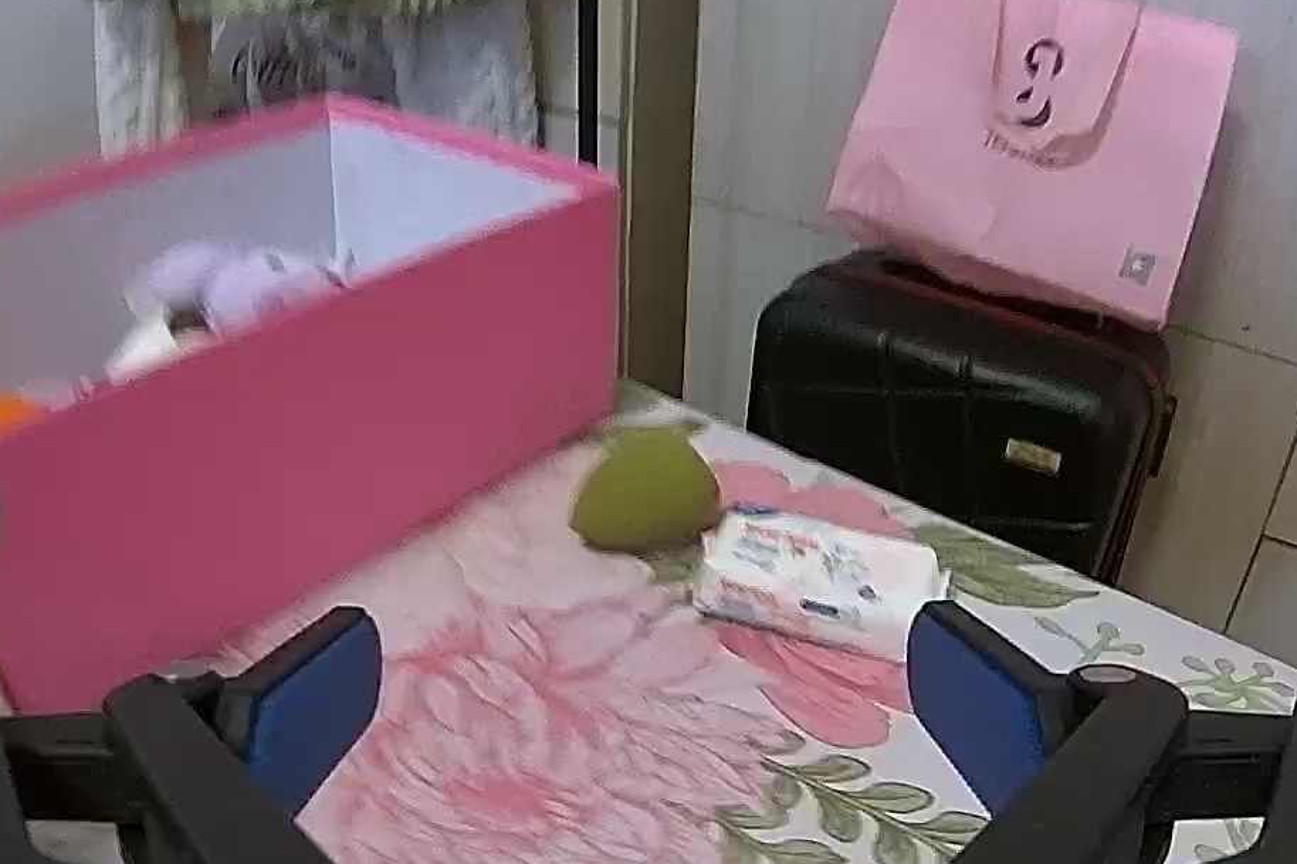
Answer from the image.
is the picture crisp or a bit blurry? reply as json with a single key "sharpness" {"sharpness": "a bit blurry"}
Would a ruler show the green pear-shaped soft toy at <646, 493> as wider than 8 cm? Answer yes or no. no
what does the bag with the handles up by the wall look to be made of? paper, by the look of it
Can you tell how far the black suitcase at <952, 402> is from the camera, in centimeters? 84.4 cm
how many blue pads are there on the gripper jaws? two
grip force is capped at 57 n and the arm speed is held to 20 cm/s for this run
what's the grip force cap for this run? 57 n
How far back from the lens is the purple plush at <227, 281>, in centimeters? 38.8 cm
